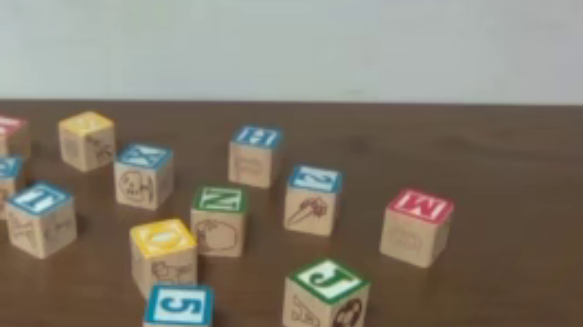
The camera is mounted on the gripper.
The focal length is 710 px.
Input: Is the surface at (334, 238) less than 60 cm away from where the picture was taken? Yes or no?
Output: Yes.
Input: What's the distance from my viewpoint to the surface at (507, 271)? Use cm. Tell me briefly.
Output: 43.0 cm from the camera.
Input: From the camera, how far is the surface at (305, 282)? Use cm. Tell me briefly.
Output: About 35.3 cm.
Input: What distance separates the surface at (314, 150) from the camera? Use cm. Tell me briefly.
Output: Its depth is about 54.9 cm.
Input: Let me know the depth of the surface at (180, 16). Use cm. Tell me briefly.
Output: Close to 58.5 cm.
Input: From the camera, how far is the surface at (492, 170)? Use cm. Tell me briefly.
Output: Looks like 53.8 cm.
Input: Need depth of the surface at (156, 130) from the camera. Use cm. Tell me briefly.
Output: It's about 56.4 cm away.
Input: Could you tell me how far apart the surface at (156, 130) and the surface at (180, 16) really are? Use cm. Tell me briefly.
Output: Around 9.7 cm.
